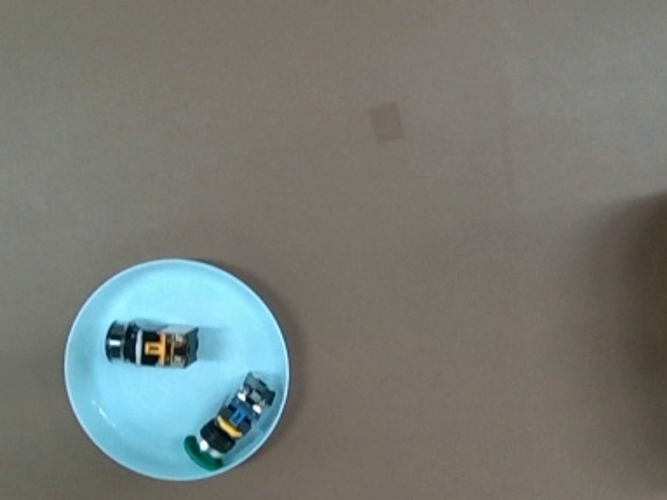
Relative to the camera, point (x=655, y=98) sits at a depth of 54 cm.
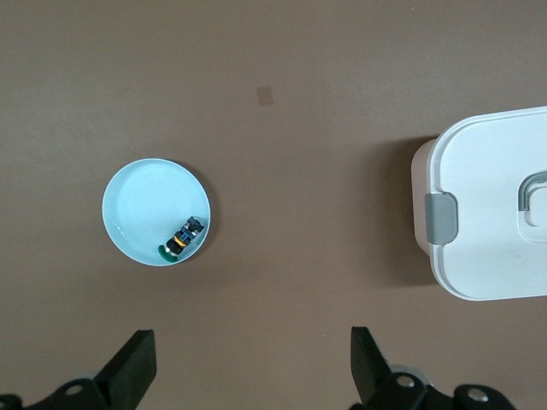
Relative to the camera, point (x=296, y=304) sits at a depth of 59 cm.
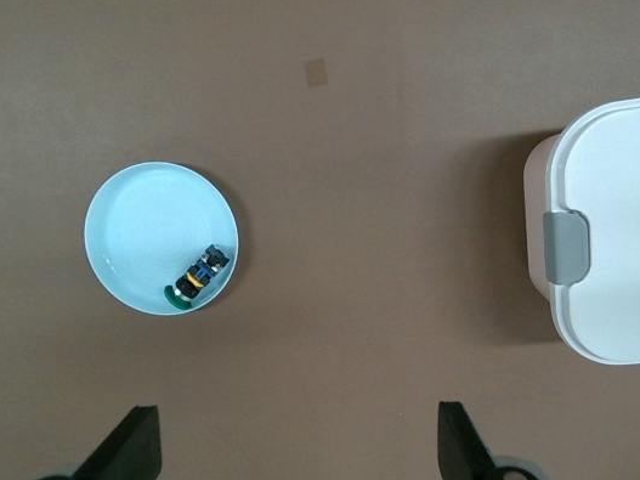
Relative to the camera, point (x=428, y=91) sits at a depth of 53 cm.
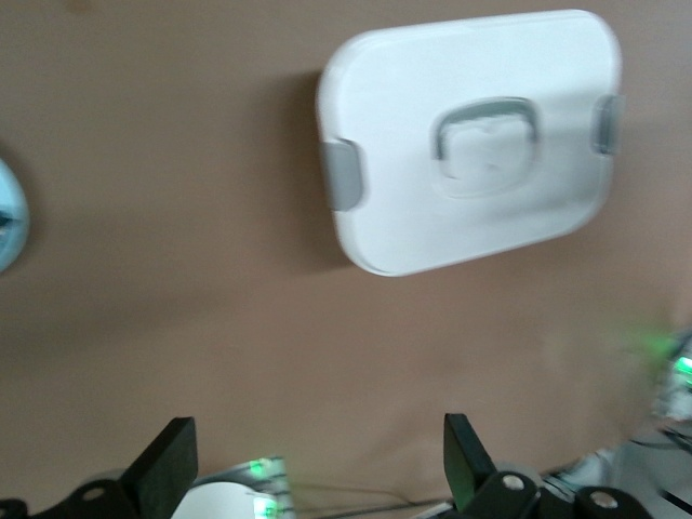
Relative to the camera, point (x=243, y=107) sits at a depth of 49 cm.
